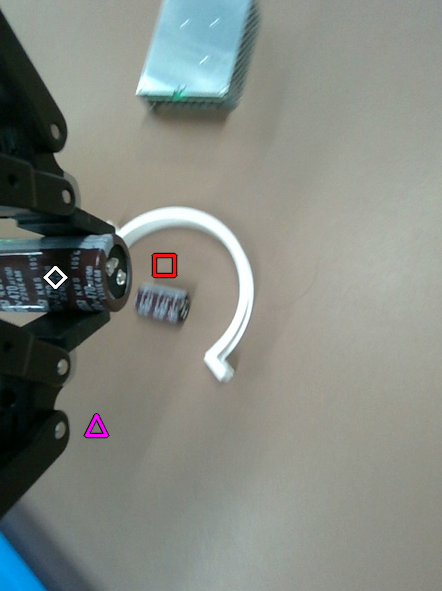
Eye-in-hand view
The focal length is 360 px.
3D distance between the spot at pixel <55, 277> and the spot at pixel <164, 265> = 0.245 m
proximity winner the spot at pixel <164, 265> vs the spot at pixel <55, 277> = The spot at pixel <55, 277>
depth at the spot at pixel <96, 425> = 0.361 m
